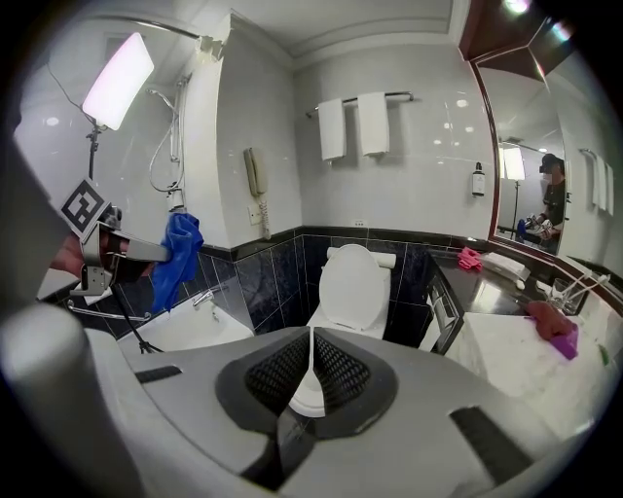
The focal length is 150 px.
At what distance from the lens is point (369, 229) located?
0.823 m

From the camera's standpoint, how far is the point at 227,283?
27.12 inches

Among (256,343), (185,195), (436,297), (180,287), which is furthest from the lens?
(180,287)

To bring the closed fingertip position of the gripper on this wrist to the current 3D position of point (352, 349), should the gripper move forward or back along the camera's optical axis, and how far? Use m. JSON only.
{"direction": "back", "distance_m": 0.033}

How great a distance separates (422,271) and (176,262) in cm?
102.3

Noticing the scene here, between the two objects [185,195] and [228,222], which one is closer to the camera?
[228,222]

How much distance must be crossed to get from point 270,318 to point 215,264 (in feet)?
1.472

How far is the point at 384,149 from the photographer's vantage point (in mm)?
564

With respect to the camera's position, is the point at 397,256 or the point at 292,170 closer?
the point at 397,256

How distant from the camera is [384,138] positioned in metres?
0.550

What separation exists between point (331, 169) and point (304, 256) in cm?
63.6

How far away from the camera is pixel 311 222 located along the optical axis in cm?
99.5

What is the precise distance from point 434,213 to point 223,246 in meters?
1.046

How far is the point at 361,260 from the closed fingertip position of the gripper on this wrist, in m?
0.643

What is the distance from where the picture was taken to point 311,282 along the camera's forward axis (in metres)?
1.175

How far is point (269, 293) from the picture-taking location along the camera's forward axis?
2.663 feet

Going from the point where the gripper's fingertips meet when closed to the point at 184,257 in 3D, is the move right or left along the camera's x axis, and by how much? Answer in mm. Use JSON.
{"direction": "left", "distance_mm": 192}

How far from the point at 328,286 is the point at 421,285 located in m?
0.576

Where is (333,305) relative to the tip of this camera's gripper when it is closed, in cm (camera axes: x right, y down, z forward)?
(12.0, 24.8, 68.8)

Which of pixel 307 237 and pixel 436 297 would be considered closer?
pixel 436 297

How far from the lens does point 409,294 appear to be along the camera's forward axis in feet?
2.673

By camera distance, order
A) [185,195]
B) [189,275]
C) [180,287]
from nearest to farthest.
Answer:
[189,275] → [185,195] → [180,287]

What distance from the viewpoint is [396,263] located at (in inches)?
31.58

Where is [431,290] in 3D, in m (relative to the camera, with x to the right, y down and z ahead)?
(0.518, 0.166, 0.529)

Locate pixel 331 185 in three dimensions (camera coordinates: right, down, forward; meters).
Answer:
(0.111, -0.411, 0.846)

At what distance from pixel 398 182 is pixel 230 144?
819mm

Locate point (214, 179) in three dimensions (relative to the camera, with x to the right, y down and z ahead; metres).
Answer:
(-0.394, -0.292, 0.486)
